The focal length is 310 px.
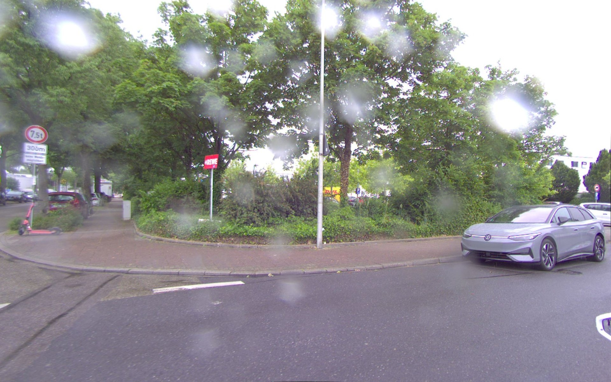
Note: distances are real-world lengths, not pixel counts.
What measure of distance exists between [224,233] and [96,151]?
103 ft

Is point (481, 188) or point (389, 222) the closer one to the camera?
point (389, 222)

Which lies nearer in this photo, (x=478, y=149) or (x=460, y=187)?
(x=460, y=187)

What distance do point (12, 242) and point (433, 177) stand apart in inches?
542

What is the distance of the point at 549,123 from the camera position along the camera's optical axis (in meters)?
18.4

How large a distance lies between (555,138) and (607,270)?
1287cm

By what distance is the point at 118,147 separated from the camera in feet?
118

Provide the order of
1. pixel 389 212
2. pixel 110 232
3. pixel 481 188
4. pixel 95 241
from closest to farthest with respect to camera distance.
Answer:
pixel 95 241 → pixel 110 232 → pixel 389 212 → pixel 481 188

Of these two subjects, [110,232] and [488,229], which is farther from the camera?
[110,232]

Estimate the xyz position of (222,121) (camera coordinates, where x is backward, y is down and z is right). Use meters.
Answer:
(-12.77, -2.81, -3.48)

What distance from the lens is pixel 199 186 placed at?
1446 cm

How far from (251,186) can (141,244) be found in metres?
3.48

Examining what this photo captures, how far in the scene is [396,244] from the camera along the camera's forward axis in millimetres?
9610

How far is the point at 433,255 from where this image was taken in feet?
27.6

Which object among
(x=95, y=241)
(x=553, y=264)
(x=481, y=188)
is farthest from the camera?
(x=481, y=188)

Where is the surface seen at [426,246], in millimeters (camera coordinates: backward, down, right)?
(-9507, 1552, 3594)

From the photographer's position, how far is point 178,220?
9.35m

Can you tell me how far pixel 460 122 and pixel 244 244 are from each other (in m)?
10.6

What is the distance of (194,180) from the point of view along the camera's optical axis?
14.8 meters

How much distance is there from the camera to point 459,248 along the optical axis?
7.99 meters

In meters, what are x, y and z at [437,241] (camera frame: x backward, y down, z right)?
(-10.57, 1.55, 4.36)

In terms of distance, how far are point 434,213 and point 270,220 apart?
6.33m

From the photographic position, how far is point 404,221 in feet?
36.6
